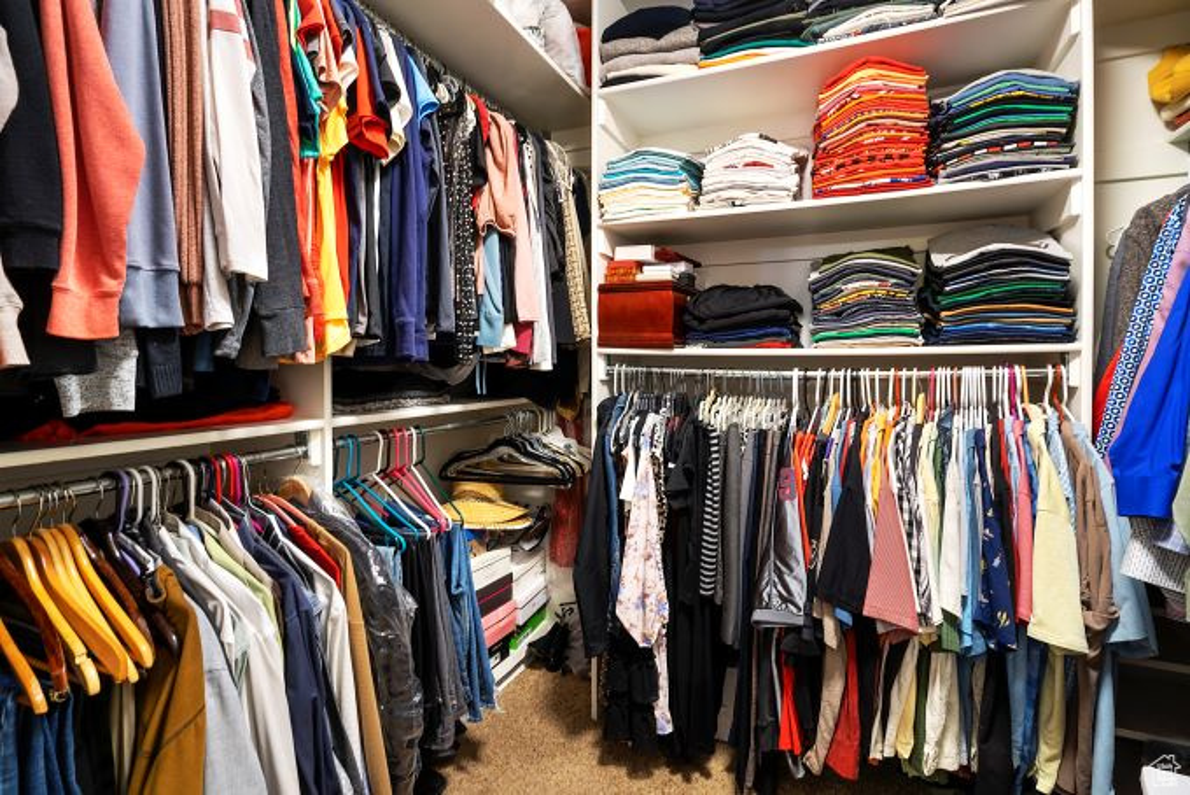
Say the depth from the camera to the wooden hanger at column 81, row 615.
Approximately 0.96 m
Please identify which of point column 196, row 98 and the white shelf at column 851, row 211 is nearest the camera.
Point column 196, row 98
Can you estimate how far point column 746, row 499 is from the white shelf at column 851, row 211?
Approximately 0.71 m
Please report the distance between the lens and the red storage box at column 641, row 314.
Approximately 1.74 m
